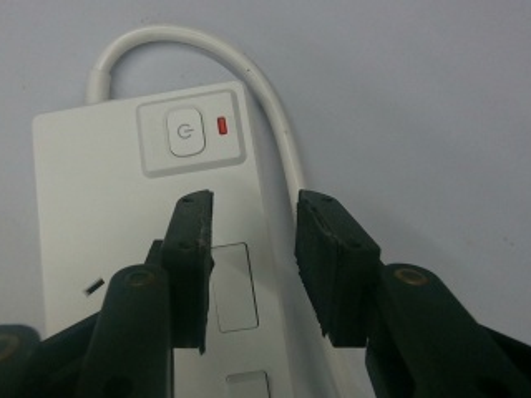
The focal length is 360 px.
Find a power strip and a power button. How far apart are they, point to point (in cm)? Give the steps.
Power strip: pixel (130, 153), depth ~ 13.5 cm
Power button: pixel (183, 120), depth ~ 13.2 cm
Difference across the image ~ 2.3 cm
Depth difference = 13.5 - 13.2 = 0.3 cm
Distance = sqrt(difference across the image**2 + depth difference**2) = sqrt(2.3**2 + 0.3**2) = 2.3 cm
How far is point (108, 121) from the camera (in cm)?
13.8
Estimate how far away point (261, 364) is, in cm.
12.1
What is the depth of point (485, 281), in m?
0.14
